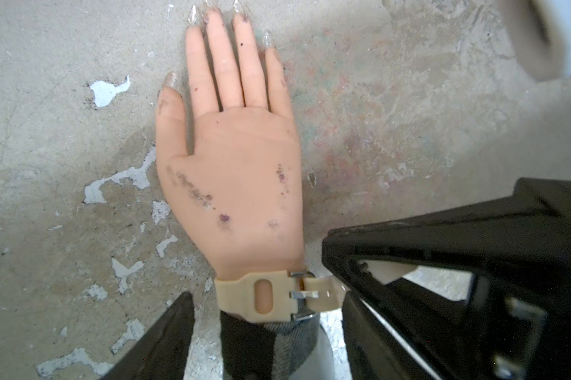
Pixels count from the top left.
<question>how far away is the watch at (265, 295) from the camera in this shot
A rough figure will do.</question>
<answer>Around 10cm</answer>
